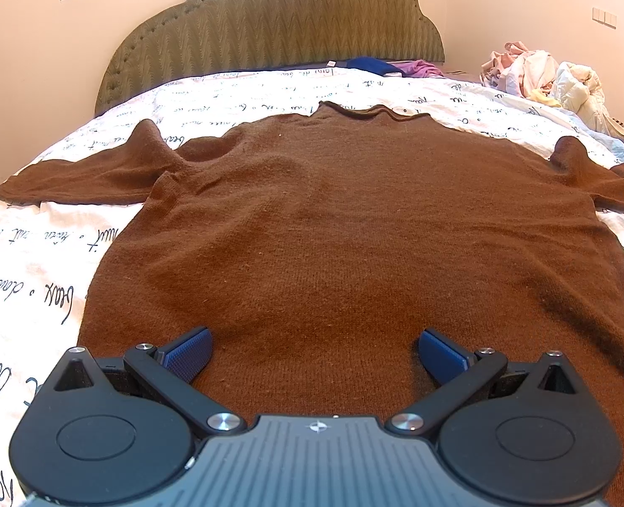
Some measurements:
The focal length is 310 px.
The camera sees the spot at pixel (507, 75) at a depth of 68.0 cm.
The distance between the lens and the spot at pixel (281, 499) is 3.9 cm.
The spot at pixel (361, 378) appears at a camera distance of 12.1 cm.
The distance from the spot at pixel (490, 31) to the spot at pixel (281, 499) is 234.3 cm.
